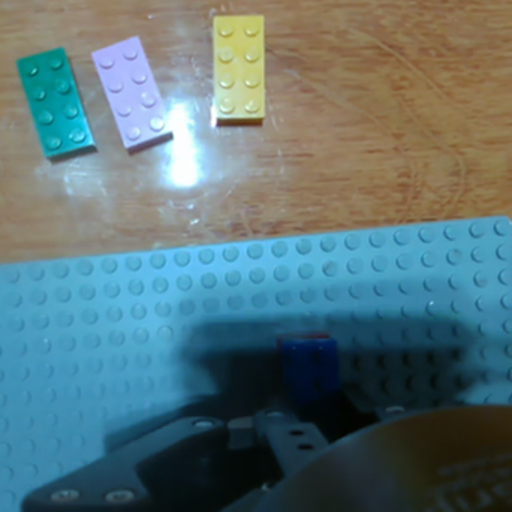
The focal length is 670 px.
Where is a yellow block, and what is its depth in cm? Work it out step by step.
Pixel: (237, 30)
Edges: (239, 17), (239, 122)
Span in the image = 122 - 17 = 105 px
Real span ~ 3.3 cm
Distance = focal length * real span / span in the image = 670 * 3.3 / 105 = 21.1 cm
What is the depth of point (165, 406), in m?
0.22
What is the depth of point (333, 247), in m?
0.22
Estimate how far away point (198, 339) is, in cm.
22.1
